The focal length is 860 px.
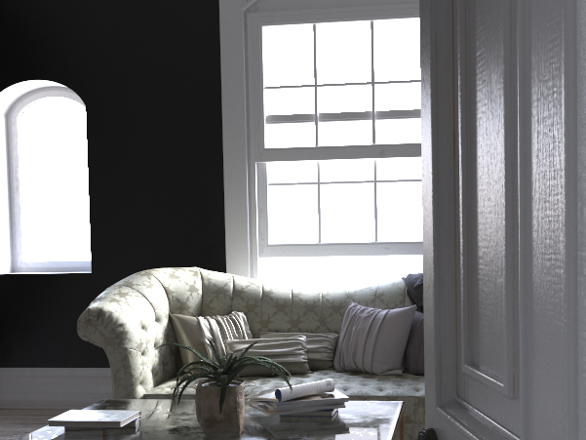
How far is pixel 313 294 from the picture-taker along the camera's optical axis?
6007 millimetres

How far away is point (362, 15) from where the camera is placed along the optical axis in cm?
644

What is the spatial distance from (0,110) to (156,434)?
15.3ft

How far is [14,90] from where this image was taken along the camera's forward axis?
7.18 m

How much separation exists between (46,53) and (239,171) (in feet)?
6.07

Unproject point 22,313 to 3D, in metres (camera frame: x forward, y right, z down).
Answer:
(7.02, -2.17, 0.76)

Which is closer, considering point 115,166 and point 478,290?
point 478,290

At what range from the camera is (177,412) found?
378cm

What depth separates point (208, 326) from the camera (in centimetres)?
566

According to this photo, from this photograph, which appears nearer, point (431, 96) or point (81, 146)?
point (431, 96)

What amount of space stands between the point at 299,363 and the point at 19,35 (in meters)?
3.60

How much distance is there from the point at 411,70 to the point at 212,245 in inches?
78.9

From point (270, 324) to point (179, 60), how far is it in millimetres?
2255

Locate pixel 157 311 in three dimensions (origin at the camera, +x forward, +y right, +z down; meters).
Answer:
(5.59, -0.87, 0.59)

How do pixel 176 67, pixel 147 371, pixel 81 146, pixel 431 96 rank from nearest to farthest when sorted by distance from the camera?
pixel 431 96 < pixel 147 371 < pixel 176 67 < pixel 81 146

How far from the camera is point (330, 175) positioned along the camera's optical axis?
6544 mm

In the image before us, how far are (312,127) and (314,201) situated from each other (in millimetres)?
551

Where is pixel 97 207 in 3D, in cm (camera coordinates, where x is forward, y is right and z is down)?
(691, -154, -9)

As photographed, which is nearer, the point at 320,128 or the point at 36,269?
the point at 320,128

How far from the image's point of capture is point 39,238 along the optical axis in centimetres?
736

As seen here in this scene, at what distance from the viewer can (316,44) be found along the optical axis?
6.53m

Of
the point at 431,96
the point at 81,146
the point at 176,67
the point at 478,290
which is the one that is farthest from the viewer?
the point at 81,146

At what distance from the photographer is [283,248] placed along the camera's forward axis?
6.57m
